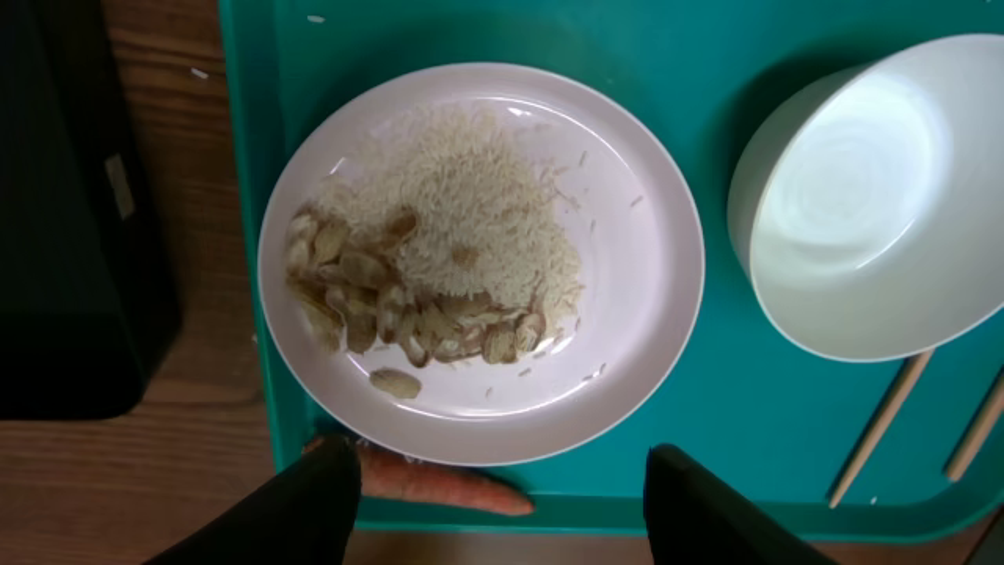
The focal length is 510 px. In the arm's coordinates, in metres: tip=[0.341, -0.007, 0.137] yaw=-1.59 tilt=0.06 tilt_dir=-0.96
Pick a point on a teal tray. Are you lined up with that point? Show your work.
Teal tray: at (472, 33)
Spot straight below the gripper: (487, 243)
Offset right in the image: about -0.005 m
Offset up in the image: about 0.078 m
Image right, in the arm's axes = (cos(yaw), sin(yaw)) = (cos(-1.59), sin(-1.59)) = (-0.019, -1.000)
Image up, in the arm's axes = (-sin(yaw), cos(yaw)) = (1.000, -0.019)
Move = offset right * image right + offset up * image up = -0.005 * (-0.019, -1.000) + 0.078 * (1.000, -0.019) = (0.078, 0.004) m
Target = tip + move = (0.341, -0.007) + (0.078, 0.004) = (0.419, -0.003) m
Distance to move = sqrt(0.078^2 + 0.004^2) = 0.078 m
Lined up (within 0.02 m)? 0.078 >= 0.02, so no
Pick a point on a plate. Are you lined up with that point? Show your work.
Plate: at (636, 298)
Spot straight below the gripper: (487, 243)
Offset right in the image: about 0.069 m
Offset up in the image: about -0.033 m
Image right, in the arm's axes = (cos(yaw), sin(yaw)) = (cos(-1.59), sin(-1.59)) = (-0.019, -1.000)
Image up, in the arm's axes = (-sin(yaw), cos(yaw)) = (1.000, -0.019)
Move = offset right * image right + offset up * image up = 0.069 * (-0.019, -1.000) + (-0.033) * (1.000, -0.019) = (-0.034, -0.068) m
Target = tip + move = (0.341, -0.007) + (-0.034, -0.068) = (0.307, -0.075) m
Distance to move = sqrt((-0.034)^2 + (-0.068)^2) = 0.076 m
Lined up (within 0.02 m)? 0.076 >= 0.02, so no
